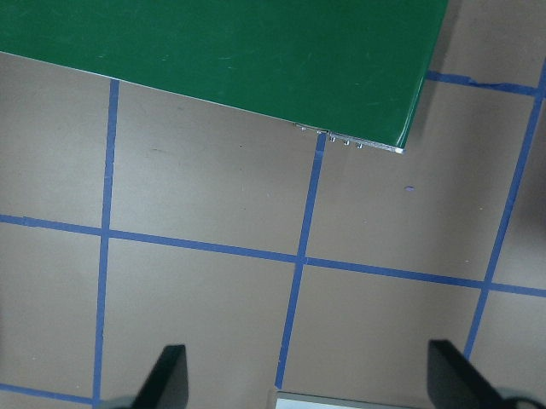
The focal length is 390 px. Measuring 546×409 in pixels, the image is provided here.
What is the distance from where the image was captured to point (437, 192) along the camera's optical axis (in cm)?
47.4

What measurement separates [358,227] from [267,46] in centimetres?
23.8

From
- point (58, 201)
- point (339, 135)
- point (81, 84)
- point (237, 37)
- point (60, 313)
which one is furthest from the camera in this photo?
point (60, 313)

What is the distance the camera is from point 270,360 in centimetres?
52.5

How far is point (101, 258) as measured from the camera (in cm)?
49.6

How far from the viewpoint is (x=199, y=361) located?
0.526 metres

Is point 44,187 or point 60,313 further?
point 60,313

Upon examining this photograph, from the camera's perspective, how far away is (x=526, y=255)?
49.0cm

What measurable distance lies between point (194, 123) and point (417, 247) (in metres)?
0.309

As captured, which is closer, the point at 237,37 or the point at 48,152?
the point at 237,37

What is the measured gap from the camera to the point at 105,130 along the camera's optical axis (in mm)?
461

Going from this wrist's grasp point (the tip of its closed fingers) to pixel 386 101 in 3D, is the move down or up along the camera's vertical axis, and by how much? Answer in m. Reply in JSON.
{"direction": "up", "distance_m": 0.157}

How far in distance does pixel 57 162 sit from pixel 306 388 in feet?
1.416

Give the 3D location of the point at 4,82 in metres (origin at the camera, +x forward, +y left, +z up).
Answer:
(0.449, 0.314, 0.138)

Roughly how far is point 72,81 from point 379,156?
36.4 cm

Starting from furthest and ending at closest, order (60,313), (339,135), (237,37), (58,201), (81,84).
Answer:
(60,313) → (58,201) → (81,84) → (339,135) → (237,37)

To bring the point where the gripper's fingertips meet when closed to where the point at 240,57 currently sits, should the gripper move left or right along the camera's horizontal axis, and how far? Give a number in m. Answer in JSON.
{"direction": "left", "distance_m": 0.047}

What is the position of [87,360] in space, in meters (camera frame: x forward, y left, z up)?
(0.527, 0.256, -0.213)

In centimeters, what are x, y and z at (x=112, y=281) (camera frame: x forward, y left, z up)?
(50.2, 21.2, -10.2)

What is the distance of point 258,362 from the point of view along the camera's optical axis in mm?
526

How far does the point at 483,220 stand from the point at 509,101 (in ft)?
0.464

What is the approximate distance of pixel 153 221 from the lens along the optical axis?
48.4 cm

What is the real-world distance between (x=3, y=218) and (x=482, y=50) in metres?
0.600

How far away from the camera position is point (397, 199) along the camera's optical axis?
47.6 centimetres

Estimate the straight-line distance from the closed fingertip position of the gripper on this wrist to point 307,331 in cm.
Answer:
37.3

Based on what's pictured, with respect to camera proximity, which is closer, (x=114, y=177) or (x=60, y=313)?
(x=114, y=177)

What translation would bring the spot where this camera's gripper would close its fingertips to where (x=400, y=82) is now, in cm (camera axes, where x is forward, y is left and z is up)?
(21.8, -10.6, 17.5)
